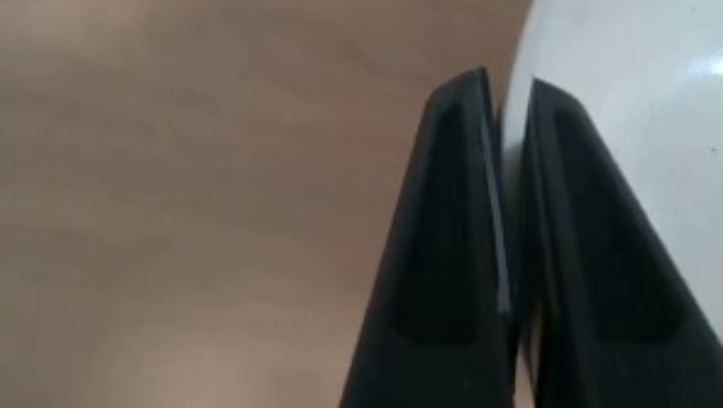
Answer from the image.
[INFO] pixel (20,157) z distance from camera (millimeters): 175
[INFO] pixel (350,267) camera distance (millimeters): 180
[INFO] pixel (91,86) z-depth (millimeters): 182
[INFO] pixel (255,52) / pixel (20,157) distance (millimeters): 55
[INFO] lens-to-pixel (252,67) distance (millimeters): 189
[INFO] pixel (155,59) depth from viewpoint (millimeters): 185
